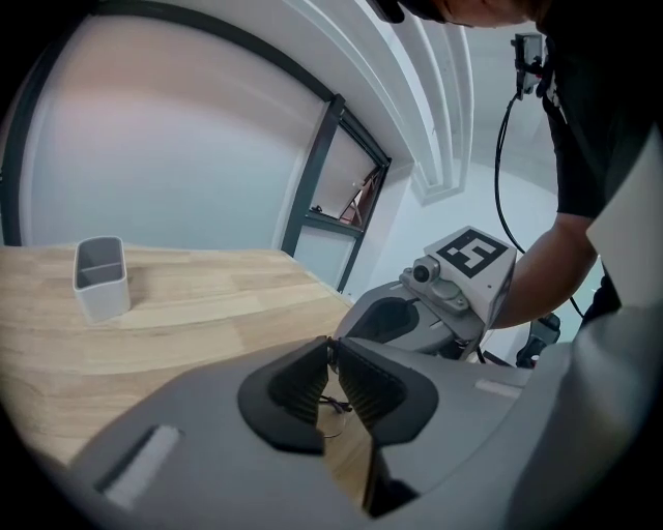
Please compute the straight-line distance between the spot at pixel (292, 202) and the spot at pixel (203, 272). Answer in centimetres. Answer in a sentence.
Going straight from the spot at pixel (292, 202) to the spot at pixel (203, 272) covers 83.0 cm.
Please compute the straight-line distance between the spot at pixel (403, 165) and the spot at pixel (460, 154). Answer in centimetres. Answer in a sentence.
Going straight from the spot at pixel (403, 165) to the spot at pixel (460, 154) covers 80.2 cm.
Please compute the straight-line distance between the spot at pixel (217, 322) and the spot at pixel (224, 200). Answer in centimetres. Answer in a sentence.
Going straight from the spot at pixel (217, 322) to the spot at pixel (224, 200) covers 77.9 cm.
